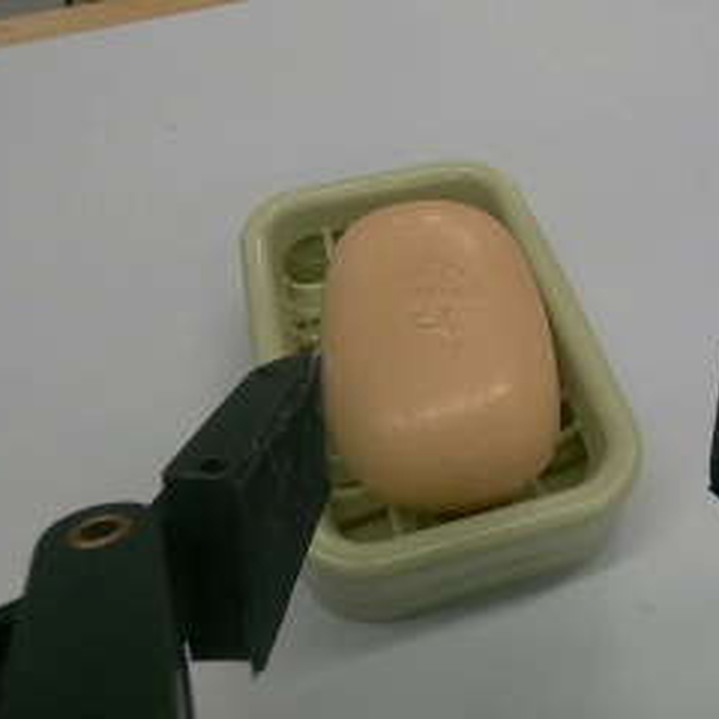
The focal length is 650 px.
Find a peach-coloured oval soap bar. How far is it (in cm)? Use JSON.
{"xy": [435, 343], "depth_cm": 14.8}
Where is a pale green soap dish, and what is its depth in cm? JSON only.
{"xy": [396, 561], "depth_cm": 13.7}
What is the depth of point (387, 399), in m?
0.142
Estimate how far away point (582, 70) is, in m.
0.287
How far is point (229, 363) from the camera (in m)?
0.201
